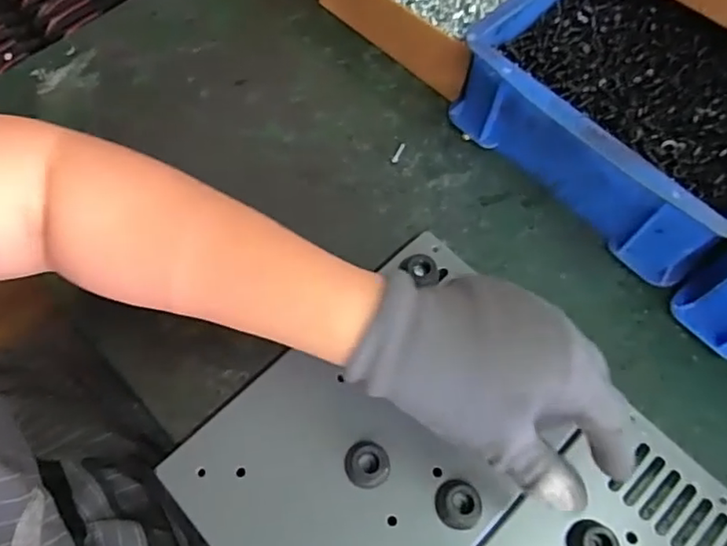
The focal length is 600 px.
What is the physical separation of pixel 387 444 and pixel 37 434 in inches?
9.90

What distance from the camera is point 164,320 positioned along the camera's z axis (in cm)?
38.8

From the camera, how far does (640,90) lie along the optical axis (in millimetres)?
444

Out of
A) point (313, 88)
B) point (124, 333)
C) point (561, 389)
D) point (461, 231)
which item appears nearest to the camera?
point (561, 389)

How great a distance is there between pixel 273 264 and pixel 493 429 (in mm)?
125

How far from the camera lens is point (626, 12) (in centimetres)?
45.4

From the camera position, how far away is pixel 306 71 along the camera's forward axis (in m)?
0.481

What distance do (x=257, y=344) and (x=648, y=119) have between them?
31.1cm

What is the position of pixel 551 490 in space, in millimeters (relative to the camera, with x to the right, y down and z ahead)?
(85, 100, 288)

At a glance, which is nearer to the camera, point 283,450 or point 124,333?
point 283,450

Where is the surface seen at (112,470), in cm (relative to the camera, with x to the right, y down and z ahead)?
(-18.1, 14.2, 41.8)

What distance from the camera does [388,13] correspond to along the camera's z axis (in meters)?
0.459

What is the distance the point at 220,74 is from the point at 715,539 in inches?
17.69

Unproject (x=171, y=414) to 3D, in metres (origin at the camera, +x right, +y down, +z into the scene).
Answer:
(-0.120, 0.087, 0.362)

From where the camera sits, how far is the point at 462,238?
42.8cm

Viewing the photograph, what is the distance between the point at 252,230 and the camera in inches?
11.47

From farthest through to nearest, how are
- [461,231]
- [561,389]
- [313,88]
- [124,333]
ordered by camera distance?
[313,88] > [461,231] > [124,333] > [561,389]

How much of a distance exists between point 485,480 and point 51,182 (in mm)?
281

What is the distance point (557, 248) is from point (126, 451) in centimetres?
34.9

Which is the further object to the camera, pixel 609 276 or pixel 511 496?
pixel 609 276

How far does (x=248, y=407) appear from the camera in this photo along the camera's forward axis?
353 millimetres

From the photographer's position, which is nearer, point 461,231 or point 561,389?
point 561,389

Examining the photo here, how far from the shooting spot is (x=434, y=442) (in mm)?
354
